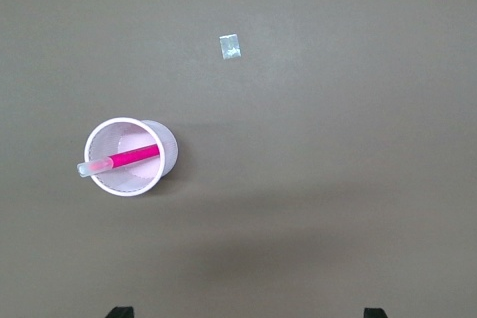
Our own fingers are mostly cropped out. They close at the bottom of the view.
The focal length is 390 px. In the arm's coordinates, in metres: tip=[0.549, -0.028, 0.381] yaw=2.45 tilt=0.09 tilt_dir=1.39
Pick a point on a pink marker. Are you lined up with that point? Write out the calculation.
Pink marker: pixel (102, 165)
Where the gripper would land: (255, 168)
Gap right in the picture: about -0.172 m
Gap up in the picture: about 0.025 m
Picture right, in the arm's axes = (cos(yaw), sin(yaw)) = (cos(2.45), sin(2.45)) = (-0.770, 0.638)
Picture up, in the arm's axes = (-sin(yaw), cos(yaw)) = (-0.638, -0.770)
Move = gap right * picture right + gap up * picture up = -0.172 * (-0.770, 0.638) + 0.025 * (-0.638, -0.770) = (0.116, -0.129) m
Goal = tip + move = (0.549, -0.028) + (0.116, -0.129) = (0.665, -0.157) m
Length of the move = sqrt(0.116^2 + (-0.129)^2) = 0.173 m
Lined up (within 0.02 m)? 0.173 >= 0.02, so no
